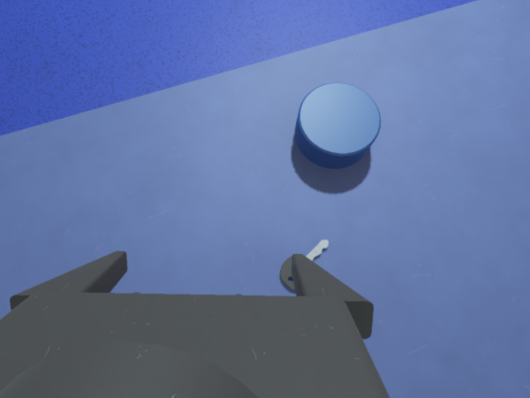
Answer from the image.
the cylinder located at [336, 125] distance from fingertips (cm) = 15.7
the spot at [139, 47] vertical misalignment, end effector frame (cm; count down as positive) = -13.4
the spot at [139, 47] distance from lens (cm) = 33.4
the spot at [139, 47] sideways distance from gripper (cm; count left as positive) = 9.0
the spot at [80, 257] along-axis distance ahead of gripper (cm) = 9.5
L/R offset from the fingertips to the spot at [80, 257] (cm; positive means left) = 11.4
